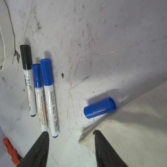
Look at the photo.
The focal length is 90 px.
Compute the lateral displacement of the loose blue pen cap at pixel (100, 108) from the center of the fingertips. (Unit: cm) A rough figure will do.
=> Right: 3 centimeters.
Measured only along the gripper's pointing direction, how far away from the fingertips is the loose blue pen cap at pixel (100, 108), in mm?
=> 17 millimeters.
